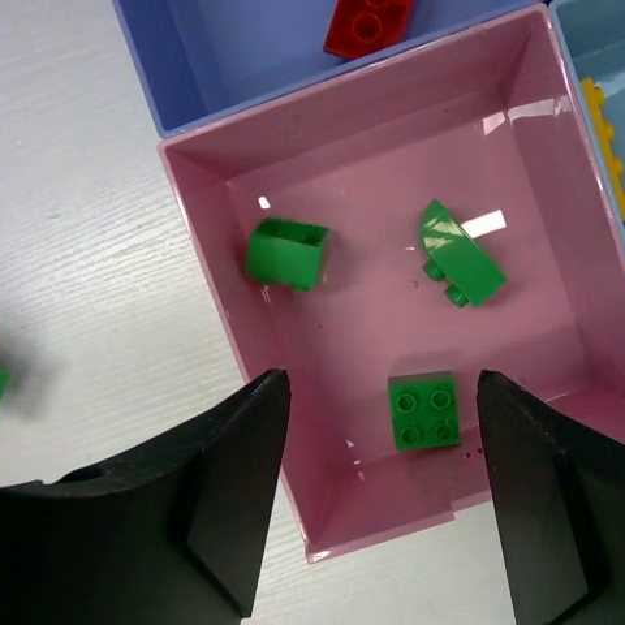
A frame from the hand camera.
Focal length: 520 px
Determine whether the gripper lies to the right or left of the pink container seen at column 468, row 120 in image coordinates.
Answer:
left
Keeping the pink container seen at column 468, row 120 where it is, which way must the small red plastic brick seen at column 366, row 26 be moved to reach it, right or left?
Answer:
right
Is the green brick seen at column 425, row 400 outside the sphere of radius 40 millimeters centered on the gripper fingertips?
Answer:
Yep
